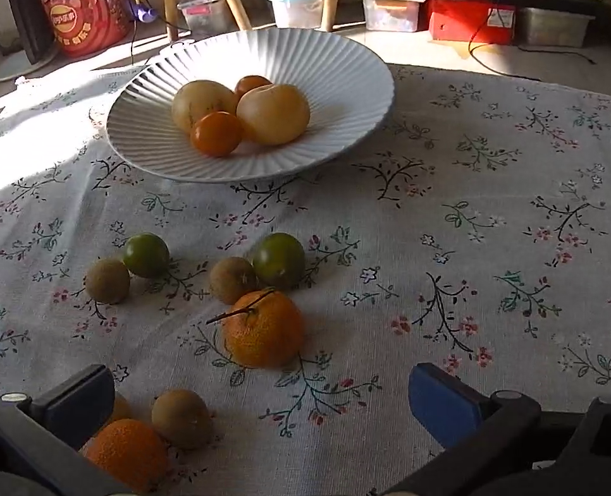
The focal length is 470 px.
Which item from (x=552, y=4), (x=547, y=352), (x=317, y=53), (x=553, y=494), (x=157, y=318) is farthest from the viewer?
(x=552, y=4)

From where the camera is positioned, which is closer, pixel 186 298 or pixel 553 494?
pixel 553 494

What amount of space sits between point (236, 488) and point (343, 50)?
0.316 meters

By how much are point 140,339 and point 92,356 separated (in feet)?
0.093

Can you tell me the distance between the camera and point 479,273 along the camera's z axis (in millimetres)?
241

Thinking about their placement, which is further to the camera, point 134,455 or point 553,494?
point 134,455

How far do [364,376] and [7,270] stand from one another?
9.19 inches

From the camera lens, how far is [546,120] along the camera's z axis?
33.7cm

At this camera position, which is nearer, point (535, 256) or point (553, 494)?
point (553, 494)

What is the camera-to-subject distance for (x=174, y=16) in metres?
1.169

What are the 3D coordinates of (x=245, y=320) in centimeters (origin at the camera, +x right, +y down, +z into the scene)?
(-2.6, 3.2, 20.5)

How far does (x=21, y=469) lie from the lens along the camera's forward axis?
6.2 cm

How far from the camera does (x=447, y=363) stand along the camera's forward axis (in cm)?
21.1

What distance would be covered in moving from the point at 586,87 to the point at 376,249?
1.007 m

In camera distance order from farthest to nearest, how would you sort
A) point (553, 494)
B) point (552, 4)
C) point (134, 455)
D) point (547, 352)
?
1. point (552, 4)
2. point (547, 352)
3. point (134, 455)
4. point (553, 494)

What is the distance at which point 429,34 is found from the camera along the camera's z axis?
1.116 meters

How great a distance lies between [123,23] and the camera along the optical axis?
49.50 inches

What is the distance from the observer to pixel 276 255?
0.236 m

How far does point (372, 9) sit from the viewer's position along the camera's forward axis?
3.567ft

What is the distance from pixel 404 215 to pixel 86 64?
1.266 meters

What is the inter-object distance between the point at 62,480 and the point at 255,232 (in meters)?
0.220

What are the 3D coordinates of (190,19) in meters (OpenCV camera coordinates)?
(-0.309, -0.643, 1.178)

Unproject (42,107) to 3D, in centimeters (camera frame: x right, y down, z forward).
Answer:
(-26.1, -14.4, 40.5)
